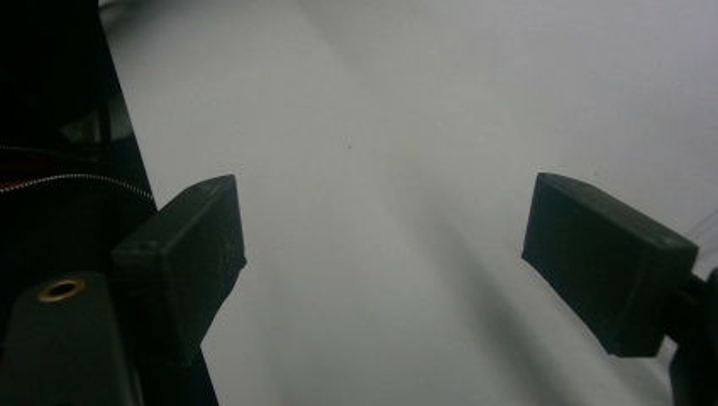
The range from the camera to the surface at column 309, row 386 is 15 cm.
The range from the camera to the surface at column 563, row 264 is 9 cm.
The range from the camera to the surface at column 712, row 192 is 13 cm.
The range from the camera to the surface at column 568, row 273 is 9 cm.
The range from the camera to the surface at column 532, row 339 is 13 cm.
The range from the camera to the surface at column 441, row 83 is 19 cm.
Looking through the camera, the surface at column 522, row 205 is about 15 cm away.
